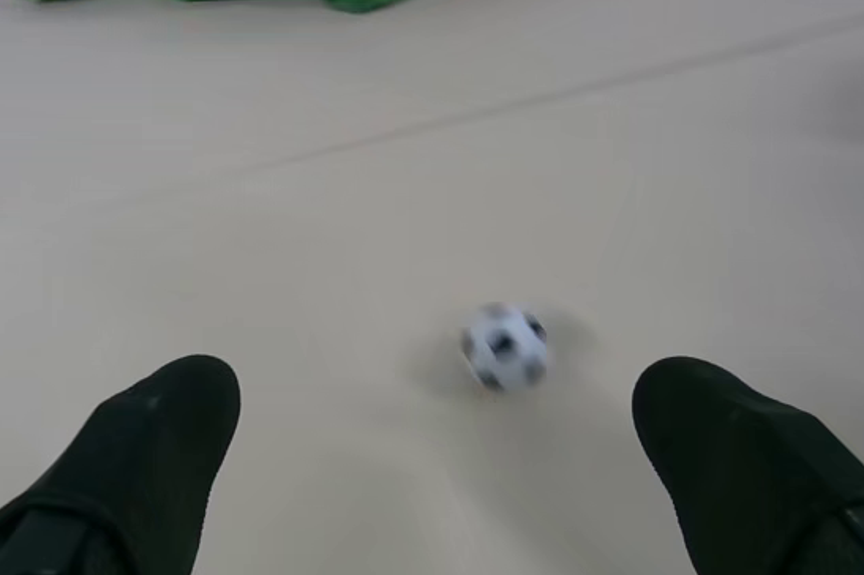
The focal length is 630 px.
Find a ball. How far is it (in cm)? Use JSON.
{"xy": [506, 348], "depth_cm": 17.1}
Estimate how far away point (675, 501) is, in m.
0.09
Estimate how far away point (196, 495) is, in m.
0.08
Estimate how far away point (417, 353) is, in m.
0.18
